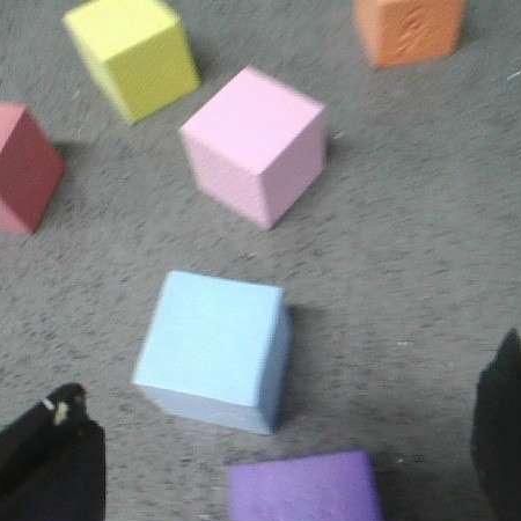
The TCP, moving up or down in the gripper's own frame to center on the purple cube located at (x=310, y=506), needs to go 10.1 centimeters down.
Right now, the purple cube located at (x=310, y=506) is 13.2 centimeters from the gripper tips.
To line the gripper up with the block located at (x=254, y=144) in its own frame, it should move 1.5 centimeters left and 2.1 centimeters up.
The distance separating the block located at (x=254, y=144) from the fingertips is 23.2 centimeters.
